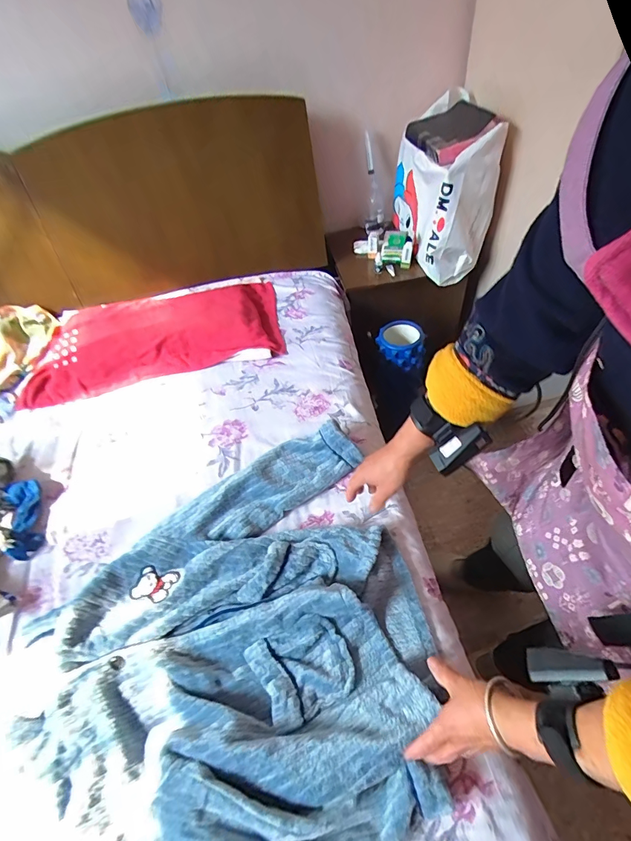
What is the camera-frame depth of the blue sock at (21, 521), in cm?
74.6
